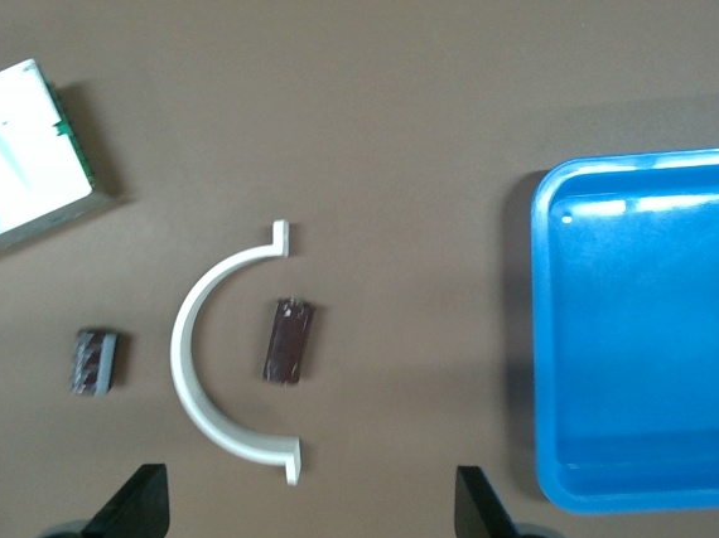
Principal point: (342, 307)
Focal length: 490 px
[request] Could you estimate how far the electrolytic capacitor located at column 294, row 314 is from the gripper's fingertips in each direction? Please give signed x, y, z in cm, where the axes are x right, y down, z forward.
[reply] -2.5, -5.7, 20.1
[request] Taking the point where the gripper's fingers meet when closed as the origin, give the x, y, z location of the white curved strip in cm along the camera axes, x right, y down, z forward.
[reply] -4.4, 4.9, 21.6
